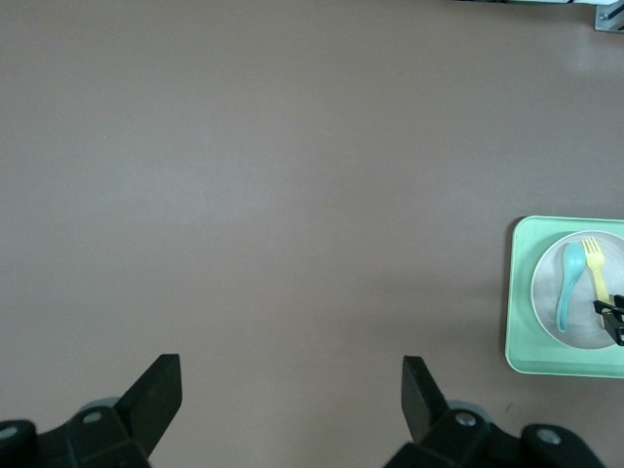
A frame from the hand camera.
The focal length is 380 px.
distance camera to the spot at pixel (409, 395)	13.7 cm.
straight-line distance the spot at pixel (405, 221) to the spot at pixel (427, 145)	13.4 cm.
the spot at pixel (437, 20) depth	63.1 cm.
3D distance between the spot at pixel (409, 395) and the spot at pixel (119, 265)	62.2 cm.
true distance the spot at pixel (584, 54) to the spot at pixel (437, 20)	25.5 cm.
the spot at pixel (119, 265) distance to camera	64.0 cm.
